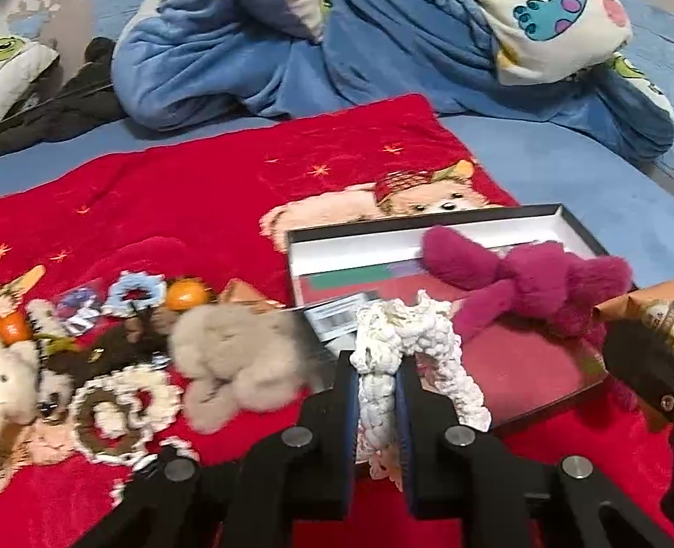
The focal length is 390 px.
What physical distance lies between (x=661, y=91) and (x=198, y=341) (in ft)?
3.299

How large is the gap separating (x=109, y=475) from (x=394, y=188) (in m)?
0.407

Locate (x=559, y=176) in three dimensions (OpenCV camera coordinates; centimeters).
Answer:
(35.1, -15.3, 51.9)

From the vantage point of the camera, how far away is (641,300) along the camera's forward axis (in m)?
0.089

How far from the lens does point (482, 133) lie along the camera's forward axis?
2.035 ft

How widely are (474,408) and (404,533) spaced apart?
0.123m

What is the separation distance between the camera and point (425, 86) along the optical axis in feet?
2.099

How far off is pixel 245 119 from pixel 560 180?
541 millimetres

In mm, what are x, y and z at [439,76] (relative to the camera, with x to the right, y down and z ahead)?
(192, -383, 653)

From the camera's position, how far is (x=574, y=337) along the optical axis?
0.925 ft

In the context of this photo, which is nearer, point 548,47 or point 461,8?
point 548,47

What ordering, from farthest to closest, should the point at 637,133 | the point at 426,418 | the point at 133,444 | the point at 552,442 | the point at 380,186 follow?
1. the point at 637,133
2. the point at 380,186
3. the point at 552,442
4. the point at 133,444
5. the point at 426,418

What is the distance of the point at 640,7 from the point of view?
0.514 meters

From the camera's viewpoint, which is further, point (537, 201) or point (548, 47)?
point (548, 47)

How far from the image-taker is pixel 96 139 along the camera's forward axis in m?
0.597

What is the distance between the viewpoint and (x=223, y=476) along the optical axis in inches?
2.80

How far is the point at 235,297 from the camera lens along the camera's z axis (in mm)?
283

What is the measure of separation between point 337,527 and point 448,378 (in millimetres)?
139

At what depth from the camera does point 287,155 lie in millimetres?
502

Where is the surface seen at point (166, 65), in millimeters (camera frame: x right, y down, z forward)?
(-288, -335, 516)

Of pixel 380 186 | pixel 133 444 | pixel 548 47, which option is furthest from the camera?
pixel 548 47

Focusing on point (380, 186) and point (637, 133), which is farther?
point (637, 133)

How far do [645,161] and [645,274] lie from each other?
51.6 cm
